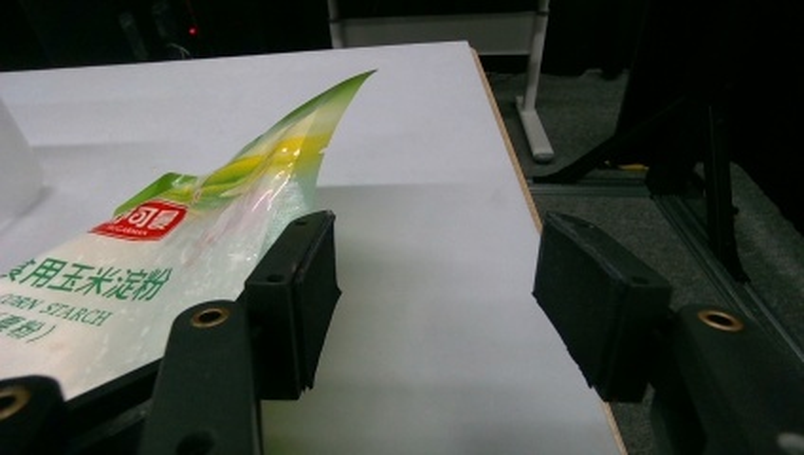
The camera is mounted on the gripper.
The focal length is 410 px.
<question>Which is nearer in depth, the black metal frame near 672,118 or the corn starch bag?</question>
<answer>The corn starch bag</answer>
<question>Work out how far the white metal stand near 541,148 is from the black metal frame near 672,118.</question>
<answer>15.9 inches</answer>
